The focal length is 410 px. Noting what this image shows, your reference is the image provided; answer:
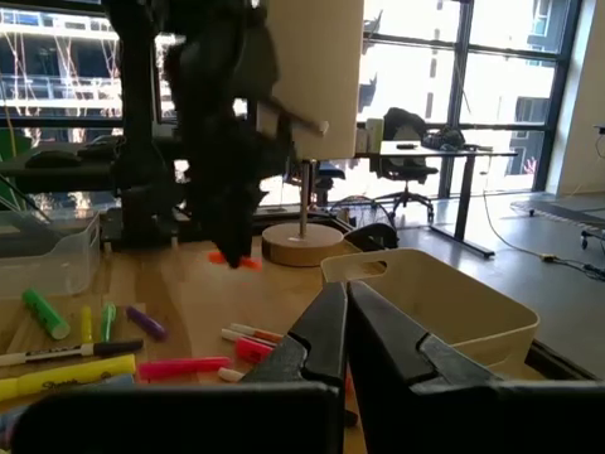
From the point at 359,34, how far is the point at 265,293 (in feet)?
1.276

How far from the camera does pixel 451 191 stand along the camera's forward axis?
12.784 feet

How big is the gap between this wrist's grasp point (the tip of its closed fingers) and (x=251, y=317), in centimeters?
40.4

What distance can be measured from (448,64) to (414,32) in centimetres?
46.1

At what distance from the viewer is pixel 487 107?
4.036 metres

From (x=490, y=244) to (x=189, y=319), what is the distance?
3235 millimetres

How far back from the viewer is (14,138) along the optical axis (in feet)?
10.043

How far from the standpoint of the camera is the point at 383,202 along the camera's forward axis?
349.7 cm

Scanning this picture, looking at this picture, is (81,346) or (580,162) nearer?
(81,346)

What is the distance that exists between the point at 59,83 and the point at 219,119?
3327 millimetres

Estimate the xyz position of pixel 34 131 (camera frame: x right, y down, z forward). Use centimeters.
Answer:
(-200.7, -71.3, 307.5)

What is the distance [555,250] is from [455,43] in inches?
80.47

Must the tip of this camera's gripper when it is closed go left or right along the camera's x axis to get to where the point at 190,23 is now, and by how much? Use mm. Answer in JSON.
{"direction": "left", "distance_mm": 107}

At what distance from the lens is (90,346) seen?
41.3 cm

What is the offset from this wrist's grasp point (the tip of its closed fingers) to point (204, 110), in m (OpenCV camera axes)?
(-0.096, -0.119, 0.243)

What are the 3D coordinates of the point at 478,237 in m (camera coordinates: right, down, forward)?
(1.473, 0.089, 3.382)

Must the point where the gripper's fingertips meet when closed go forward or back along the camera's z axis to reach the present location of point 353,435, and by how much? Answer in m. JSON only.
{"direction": "forward", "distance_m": 0.213}

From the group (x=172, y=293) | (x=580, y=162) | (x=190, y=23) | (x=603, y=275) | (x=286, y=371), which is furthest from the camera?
(x=580, y=162)

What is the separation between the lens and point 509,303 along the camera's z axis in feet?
1.226

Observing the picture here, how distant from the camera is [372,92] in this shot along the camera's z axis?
361.7cm

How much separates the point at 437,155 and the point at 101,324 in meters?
2.578

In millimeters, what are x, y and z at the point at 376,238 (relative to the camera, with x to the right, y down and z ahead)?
(133, 22, 736)

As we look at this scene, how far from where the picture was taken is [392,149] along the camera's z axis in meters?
2.658

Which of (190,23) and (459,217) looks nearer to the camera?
(190,23)

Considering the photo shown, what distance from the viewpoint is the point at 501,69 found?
3967mm

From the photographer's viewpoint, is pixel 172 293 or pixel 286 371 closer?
pixel 286 371

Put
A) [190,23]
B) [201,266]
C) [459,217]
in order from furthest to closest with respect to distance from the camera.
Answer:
[459,217], [201,266], [190,23]
